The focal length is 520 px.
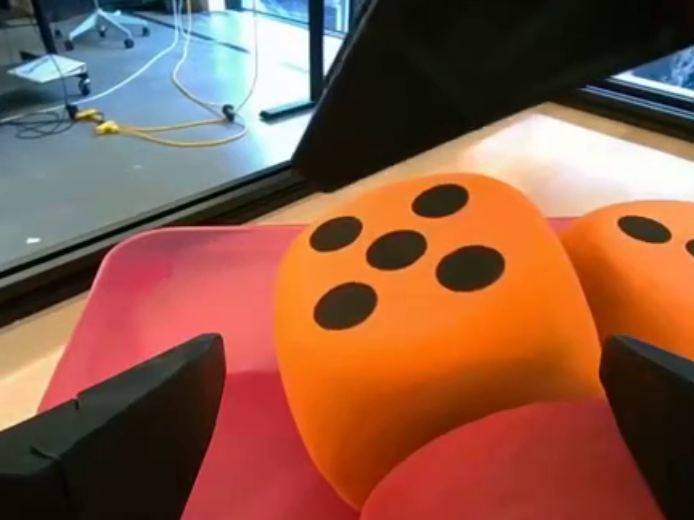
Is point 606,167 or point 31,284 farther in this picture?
point 606,167

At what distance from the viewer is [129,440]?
0.073m

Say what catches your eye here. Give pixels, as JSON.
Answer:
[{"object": "red die", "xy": [516, 479]}]

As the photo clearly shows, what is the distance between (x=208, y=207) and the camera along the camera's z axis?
0.333 m

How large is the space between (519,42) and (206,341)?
0.083 m

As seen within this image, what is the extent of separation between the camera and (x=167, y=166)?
2.083 m

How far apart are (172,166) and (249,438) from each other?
2.039m

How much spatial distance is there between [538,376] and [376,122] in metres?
0.068

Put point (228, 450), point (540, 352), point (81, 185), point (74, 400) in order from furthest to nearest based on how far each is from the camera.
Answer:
point (81, 185)
point (228, 450)
point (540, 352)
point (74, 400)

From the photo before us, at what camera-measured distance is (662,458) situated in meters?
0.086

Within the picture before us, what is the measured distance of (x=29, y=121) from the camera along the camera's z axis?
2.404m

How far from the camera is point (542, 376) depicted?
118mm

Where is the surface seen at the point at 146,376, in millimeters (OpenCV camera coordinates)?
(-32, 19, 84)

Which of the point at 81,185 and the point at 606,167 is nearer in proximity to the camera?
the point at 606,167

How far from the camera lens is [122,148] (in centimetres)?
221.4

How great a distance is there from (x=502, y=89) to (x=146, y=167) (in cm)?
214.7

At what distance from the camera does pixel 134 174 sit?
2020 millimetres

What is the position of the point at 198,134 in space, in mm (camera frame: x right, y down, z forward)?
(-665, -565, 2349)
